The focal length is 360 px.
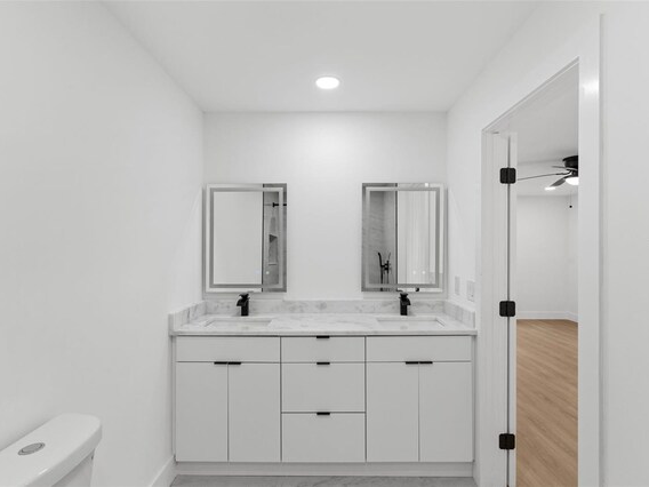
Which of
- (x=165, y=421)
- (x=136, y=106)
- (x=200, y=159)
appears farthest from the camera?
(x=200, y=159)

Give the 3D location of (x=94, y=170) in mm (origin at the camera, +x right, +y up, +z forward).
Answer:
(-934, 295, 1470)

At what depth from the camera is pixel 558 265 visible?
684cm

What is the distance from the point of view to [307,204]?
2.73 m

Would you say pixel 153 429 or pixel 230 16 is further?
pixel 153 429

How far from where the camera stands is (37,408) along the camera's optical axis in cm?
120

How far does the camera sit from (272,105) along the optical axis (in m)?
2.58

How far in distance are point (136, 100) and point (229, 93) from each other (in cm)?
73

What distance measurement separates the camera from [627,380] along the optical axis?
1.05 m

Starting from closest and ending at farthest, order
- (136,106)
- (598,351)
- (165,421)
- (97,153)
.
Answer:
(598,351), (97,153), (136,106), (165,421)

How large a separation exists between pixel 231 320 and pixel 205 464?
2.93ft

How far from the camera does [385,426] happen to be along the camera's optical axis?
85.9 inches

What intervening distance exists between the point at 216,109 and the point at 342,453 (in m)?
2.48

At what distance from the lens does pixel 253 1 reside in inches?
59.1

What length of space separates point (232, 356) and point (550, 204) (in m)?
6.85

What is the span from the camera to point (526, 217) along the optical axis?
268 inches

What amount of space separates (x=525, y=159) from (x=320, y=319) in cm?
354

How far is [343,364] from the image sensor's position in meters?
2.19

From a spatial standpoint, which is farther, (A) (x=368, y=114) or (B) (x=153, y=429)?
(A) (x=368, y=114)

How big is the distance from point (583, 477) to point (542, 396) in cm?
244

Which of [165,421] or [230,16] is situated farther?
[165,421]

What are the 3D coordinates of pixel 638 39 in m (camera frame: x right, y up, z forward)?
(0.88, 0.57, 1.01)

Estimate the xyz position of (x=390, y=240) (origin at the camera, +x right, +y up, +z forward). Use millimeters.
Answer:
(496, 22, 2722)
